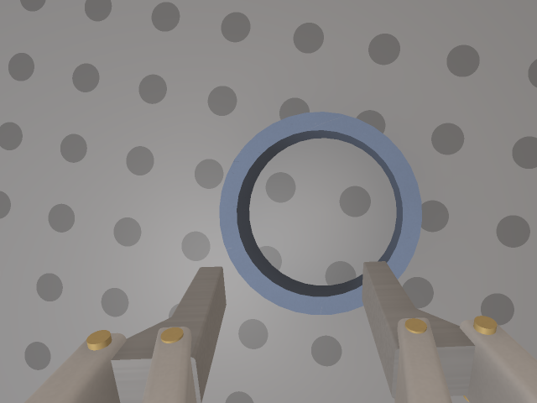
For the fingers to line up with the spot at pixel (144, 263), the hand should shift 8.0 centimetres to the left.
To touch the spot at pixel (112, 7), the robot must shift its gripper 9.6 centimetres to the left, 8.8 centimetres up and 14.1 centimetres forward.
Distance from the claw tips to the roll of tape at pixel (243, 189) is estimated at 8.3 centimetres.
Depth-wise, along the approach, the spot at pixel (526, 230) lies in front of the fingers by 7.1 centimetres.
